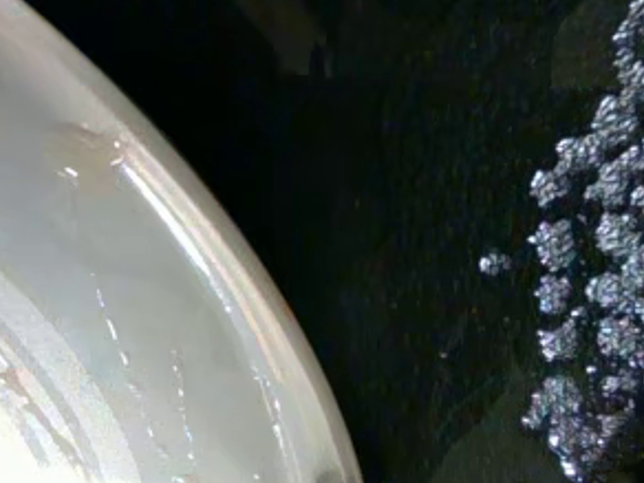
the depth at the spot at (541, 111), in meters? About 0.074 meters.
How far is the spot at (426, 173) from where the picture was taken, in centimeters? Approximately 7.9 centimeters.
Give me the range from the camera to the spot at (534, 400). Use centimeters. I'd estimate 8.9 centimeters.
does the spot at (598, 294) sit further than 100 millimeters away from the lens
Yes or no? No
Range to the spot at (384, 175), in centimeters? Depth: 7.9 centimeters.
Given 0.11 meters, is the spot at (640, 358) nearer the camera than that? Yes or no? Yes
